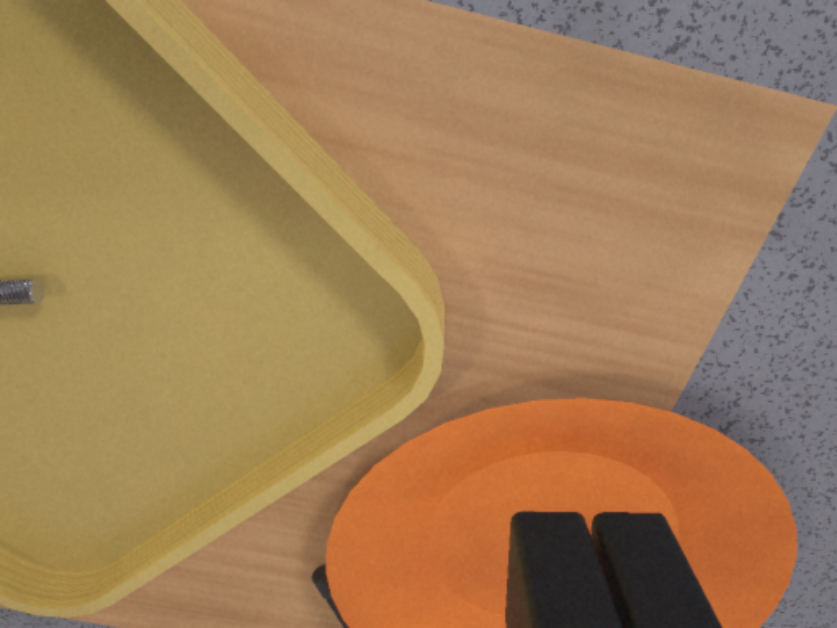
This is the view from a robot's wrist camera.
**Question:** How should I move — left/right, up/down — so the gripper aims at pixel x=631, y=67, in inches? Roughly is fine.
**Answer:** right by 1 and up by 2

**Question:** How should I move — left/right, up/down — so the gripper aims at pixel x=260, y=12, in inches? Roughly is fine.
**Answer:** left by 2 and up by 3

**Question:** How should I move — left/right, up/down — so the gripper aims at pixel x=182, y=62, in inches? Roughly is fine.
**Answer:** left by 3 and up by 2

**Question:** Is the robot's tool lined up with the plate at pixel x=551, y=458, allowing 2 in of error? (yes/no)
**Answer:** no

